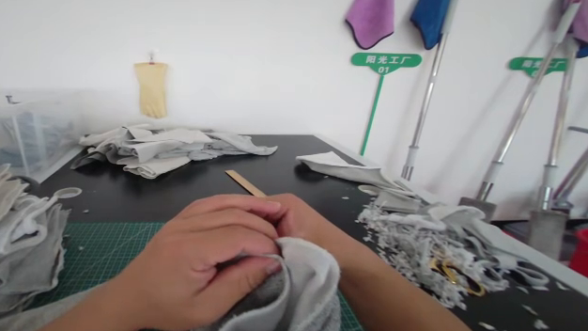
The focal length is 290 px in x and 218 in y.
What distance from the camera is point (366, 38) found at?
123.7 centimetres

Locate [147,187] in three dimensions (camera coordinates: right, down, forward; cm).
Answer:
(-42.7, 9.1, 78.5)

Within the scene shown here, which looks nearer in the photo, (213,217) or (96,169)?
(213,217)

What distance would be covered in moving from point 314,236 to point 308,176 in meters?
0.74

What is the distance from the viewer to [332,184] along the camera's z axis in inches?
35.71

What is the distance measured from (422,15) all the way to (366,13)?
233mm

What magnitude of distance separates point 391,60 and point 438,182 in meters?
0.91

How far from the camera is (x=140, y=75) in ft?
3.45

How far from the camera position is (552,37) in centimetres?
159.4

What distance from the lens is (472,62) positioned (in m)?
1.53

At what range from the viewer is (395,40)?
1.29 m

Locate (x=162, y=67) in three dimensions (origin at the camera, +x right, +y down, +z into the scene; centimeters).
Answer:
(-54.1, -54.3, 106.4)

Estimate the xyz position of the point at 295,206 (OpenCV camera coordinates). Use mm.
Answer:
(-2, 43, 250)

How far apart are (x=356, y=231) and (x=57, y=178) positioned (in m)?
0.80

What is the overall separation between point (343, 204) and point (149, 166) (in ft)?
1.73

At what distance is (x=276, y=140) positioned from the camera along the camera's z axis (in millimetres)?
1282

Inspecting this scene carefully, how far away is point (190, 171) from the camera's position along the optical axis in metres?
0.99

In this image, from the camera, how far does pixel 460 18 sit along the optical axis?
52.66 inches

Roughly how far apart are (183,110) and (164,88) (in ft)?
0.49
